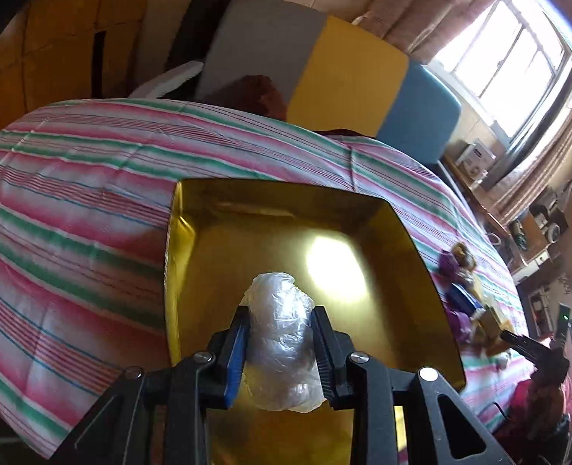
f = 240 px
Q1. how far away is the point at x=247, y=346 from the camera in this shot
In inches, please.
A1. 4.0 inches

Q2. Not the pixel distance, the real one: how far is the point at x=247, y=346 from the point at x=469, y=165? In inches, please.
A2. 58.6 inches

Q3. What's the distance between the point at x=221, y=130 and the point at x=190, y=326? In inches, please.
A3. 12.6 inches

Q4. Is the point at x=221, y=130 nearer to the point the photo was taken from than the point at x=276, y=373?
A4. nope

